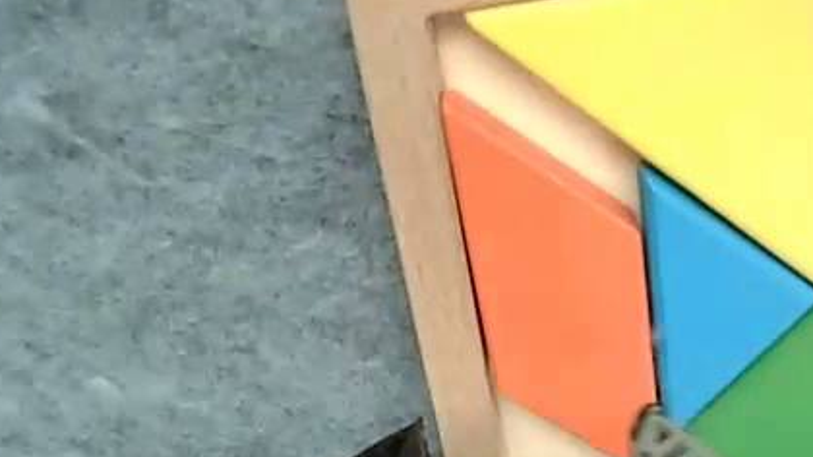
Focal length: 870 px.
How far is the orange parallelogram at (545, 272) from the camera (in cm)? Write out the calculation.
Real span ≈ 2.6 cm
Endpoints: (474, 285), (642, 255)
Apparent span = sqrt((642 - 474)^2 + (285 - 255)^2) = 171 px
Distance = focal length * real span / apparent span = 870 * 2.6 / 171 = 13.2 cm
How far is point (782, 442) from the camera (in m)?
0.14
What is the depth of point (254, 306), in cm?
14.9
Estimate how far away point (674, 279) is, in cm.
13.2
